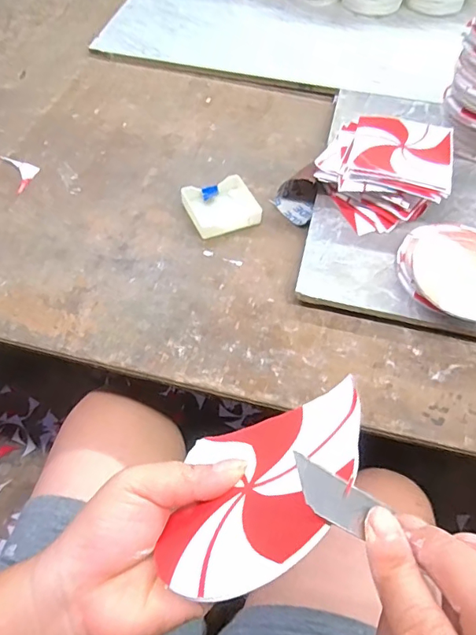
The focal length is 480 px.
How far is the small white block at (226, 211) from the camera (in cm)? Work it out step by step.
Opposite edges: (188, 215), (254, 196)
Actual size ≈ 8.1 cm
Size in pixels = √((254 - 188)² + (215 - 196)²) = 69 px
Distance = focal length × actual size / size in pixels = 480 × 8.1 / 69 = 56.3 cm
